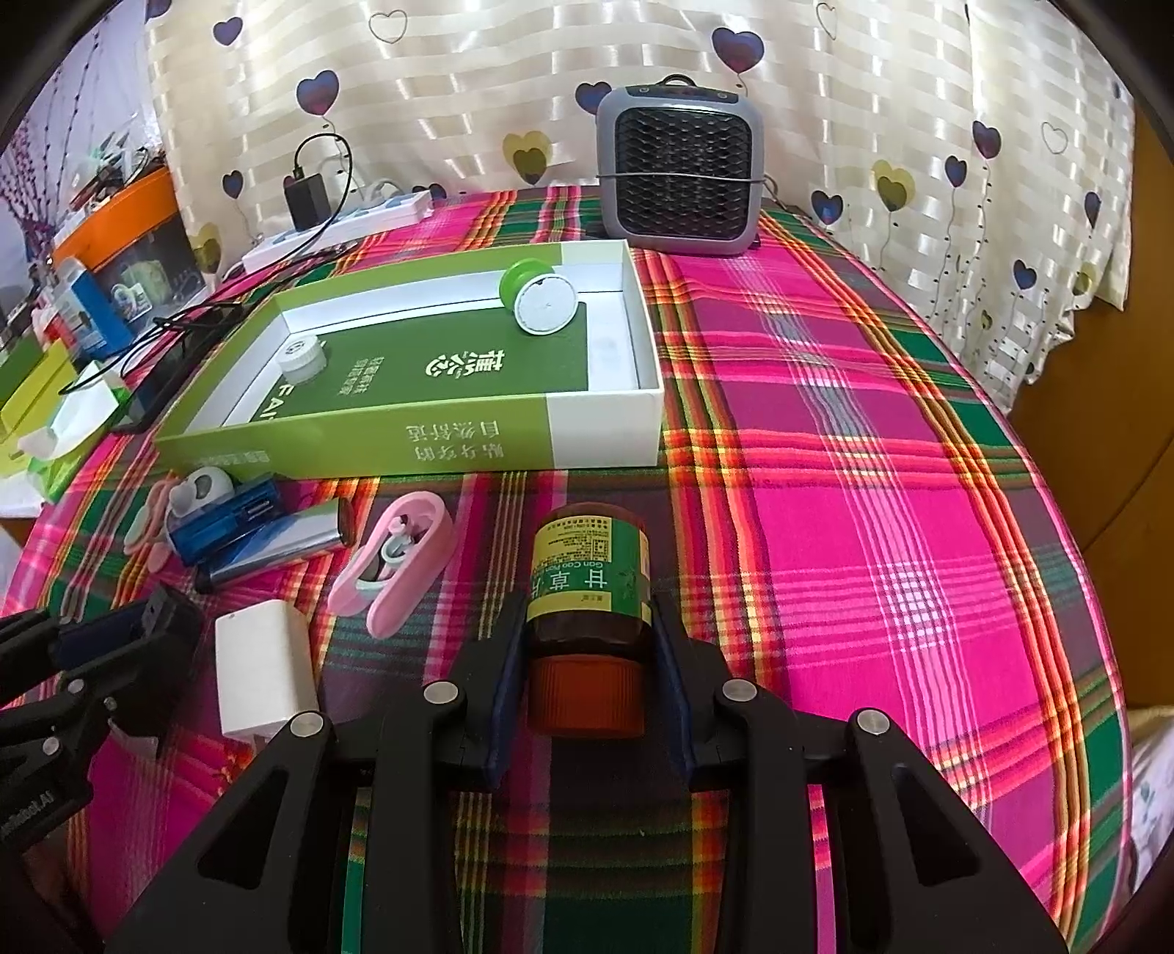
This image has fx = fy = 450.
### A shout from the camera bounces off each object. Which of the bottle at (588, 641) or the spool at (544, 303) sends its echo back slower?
The spool

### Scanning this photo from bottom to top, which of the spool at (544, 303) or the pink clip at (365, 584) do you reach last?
The spool

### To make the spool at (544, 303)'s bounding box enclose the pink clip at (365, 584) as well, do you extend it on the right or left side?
Left

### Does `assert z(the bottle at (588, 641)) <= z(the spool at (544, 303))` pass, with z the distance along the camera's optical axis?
Yes

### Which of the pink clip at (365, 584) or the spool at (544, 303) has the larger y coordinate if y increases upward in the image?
The spool

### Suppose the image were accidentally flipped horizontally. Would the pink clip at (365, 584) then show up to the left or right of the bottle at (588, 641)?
Right

